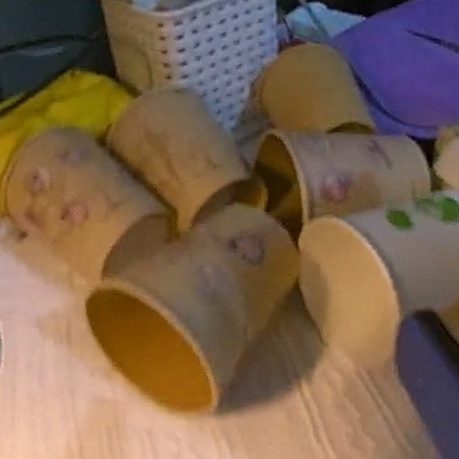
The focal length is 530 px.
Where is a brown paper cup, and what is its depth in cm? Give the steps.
Position in the image: (69, 194)
Endpoints: (49, 243), (120, 164)
Apparent span = √((120 - 49)² + (243 - 164)²) = 106 px
Physical span ≈ 5.7 cm
Depth = focal length · physical span / apparent span = 530 · 5.7 / 106 = 28.5 cm
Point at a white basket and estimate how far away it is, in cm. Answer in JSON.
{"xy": [213, 46], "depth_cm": 33.6}
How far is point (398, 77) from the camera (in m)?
0.378
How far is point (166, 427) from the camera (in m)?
0.215
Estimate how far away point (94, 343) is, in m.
0.258
